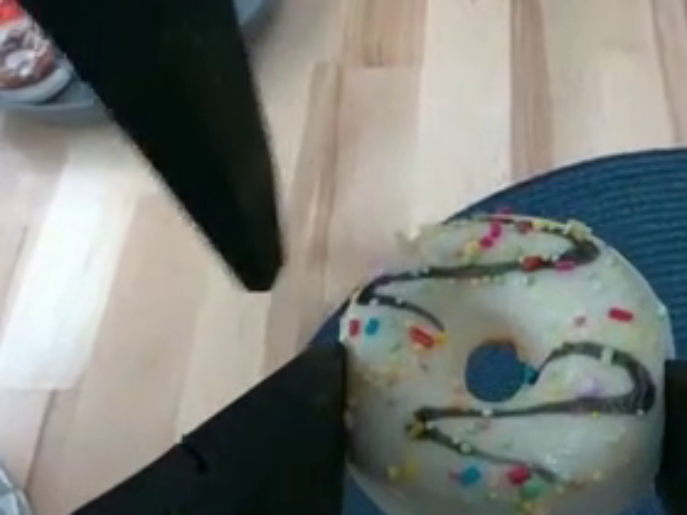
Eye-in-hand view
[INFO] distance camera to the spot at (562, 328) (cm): 10.1
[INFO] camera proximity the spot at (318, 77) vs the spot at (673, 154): spot at (673, 154)
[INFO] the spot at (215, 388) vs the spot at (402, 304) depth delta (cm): 22.1
